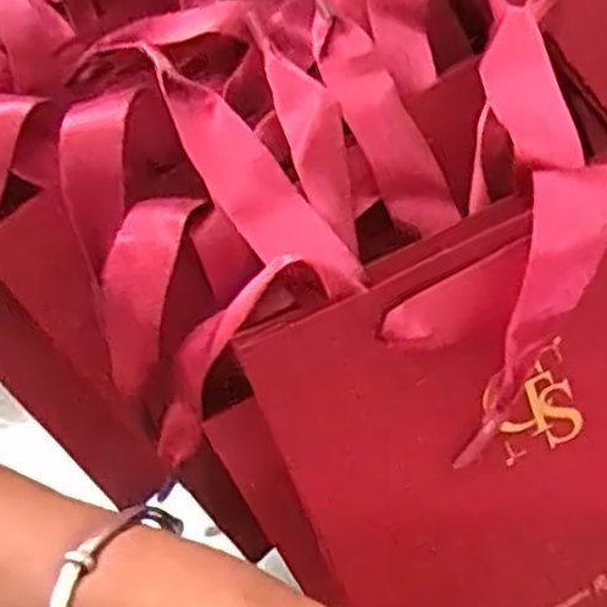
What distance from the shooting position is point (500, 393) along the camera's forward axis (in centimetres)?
22.8

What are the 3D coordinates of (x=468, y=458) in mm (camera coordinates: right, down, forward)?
(45, 43, 233)

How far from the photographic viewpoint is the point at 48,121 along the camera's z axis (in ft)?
0.879

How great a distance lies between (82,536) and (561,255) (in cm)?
14.6

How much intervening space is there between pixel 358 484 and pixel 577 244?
0.085 metres

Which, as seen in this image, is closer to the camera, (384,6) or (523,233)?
(523,233)

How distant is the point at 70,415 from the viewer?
30.2 cm

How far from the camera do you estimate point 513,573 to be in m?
0.246

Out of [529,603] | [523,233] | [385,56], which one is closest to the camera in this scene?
[523,233]

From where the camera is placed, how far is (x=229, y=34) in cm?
28.3

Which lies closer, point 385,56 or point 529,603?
point 529,603

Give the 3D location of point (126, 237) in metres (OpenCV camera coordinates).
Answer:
(-0.051, -0.019, 0.252)

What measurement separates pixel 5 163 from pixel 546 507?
0.641 feet

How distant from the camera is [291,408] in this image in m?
0.228

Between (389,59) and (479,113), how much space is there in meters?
0.033

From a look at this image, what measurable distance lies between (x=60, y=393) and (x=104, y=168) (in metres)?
0.081

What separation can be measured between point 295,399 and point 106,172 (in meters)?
0.095

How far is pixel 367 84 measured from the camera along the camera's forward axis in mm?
273

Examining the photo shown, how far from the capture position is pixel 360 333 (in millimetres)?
221

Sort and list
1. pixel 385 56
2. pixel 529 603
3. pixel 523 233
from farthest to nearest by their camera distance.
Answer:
1. pixel 385 56
2. pixel 529 603
3. pixel 523 233

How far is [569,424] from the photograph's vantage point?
245 mm

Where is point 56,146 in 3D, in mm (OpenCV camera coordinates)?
(-74, -46, 267)

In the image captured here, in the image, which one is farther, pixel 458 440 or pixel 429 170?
pixel 429 170
